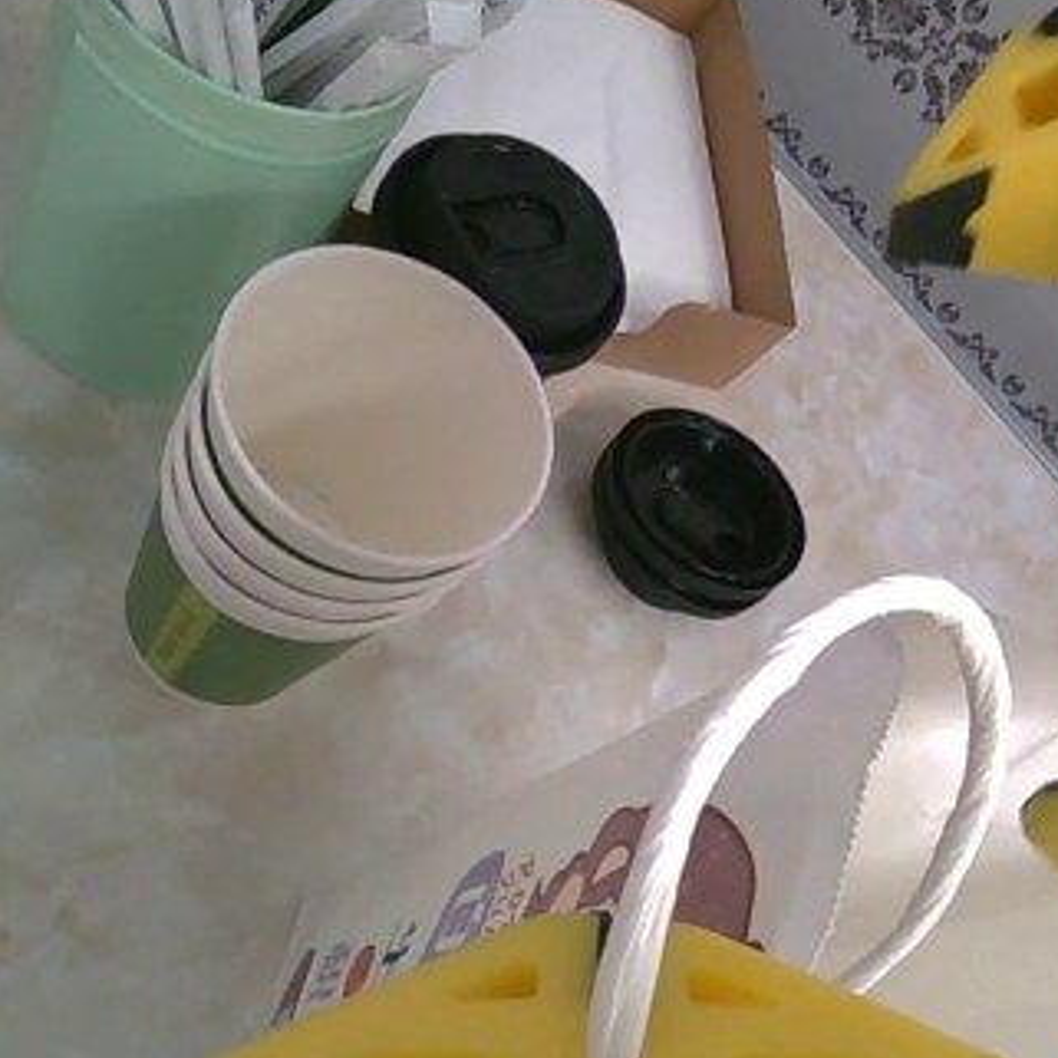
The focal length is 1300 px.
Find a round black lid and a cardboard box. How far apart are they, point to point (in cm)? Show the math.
Round black lid: pixel (693, 512), depth ~ 53.8 cm
Cardboard box: pixel (660, 77), depth ~ 64.8 cm
Gap in the image plane ~ 21.8 cm
Depth gap = 64.8 - 53.8 = 11.0 cm
Total distance = sqrt(gap in the image plane**2 + depth gap**2) = sqrt(21.8**2 + 11.0**2) = 24.4 cm
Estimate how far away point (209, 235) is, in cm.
38.2
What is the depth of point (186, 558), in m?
0.328
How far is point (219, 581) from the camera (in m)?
0.327
